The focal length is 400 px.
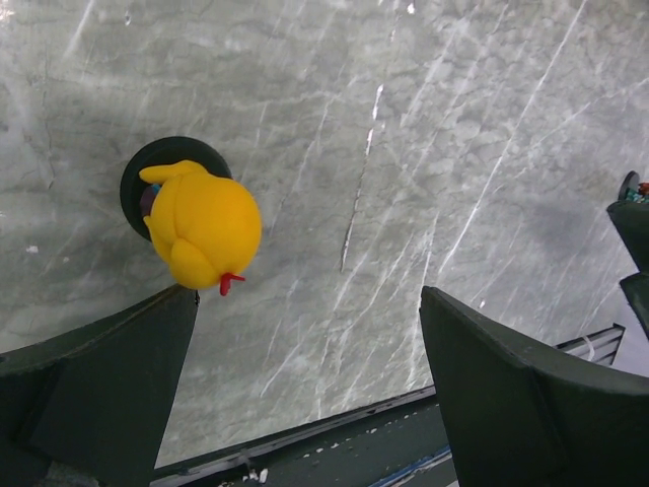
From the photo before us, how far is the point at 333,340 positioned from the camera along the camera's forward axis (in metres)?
0.25

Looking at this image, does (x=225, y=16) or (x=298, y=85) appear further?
(x=298, y=85)

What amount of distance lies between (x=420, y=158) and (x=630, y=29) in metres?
0.29

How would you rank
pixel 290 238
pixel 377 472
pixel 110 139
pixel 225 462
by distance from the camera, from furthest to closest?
1. pixel 377 472
2. pixel 225 462
3. pixel 290 238
4. pixel 110 139

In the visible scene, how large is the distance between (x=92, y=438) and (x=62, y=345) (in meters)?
0.02

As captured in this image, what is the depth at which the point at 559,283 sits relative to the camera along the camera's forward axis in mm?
442

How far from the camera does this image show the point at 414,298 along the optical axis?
28.8 centimetres

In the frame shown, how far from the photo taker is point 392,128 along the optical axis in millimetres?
227

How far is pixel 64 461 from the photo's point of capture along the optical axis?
7.5 centimetres

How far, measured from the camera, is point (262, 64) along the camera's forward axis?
17.1 cm

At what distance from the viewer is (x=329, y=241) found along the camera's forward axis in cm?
22.5

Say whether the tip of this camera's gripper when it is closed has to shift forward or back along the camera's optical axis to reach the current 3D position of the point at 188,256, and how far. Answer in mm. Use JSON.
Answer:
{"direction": "back", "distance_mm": 32}

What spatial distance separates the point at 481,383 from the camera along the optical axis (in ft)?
0.30

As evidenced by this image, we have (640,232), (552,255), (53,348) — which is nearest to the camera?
(53,348)

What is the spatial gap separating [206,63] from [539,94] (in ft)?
0.87

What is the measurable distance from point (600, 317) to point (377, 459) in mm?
445

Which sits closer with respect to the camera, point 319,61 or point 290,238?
point 319,61

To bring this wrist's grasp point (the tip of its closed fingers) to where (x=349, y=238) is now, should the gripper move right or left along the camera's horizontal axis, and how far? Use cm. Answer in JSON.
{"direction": "right", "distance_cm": 2.1}

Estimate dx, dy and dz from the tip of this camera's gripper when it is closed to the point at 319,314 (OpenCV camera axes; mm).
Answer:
(4, 23, 88)

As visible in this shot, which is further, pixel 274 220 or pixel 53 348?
pixel 274 220

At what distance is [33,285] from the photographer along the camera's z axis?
0.15m

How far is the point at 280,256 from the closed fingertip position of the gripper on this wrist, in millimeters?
62

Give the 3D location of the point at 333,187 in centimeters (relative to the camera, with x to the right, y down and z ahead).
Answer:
(0.5, -3.2, 21.5)

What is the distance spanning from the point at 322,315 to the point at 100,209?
13.4 cm

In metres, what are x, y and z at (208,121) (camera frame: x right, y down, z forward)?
(-0.048, -0.052, 0.166)

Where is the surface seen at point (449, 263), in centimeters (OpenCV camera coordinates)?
(9.6, 1.3, 30.1)

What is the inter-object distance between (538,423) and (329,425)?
0.23 m
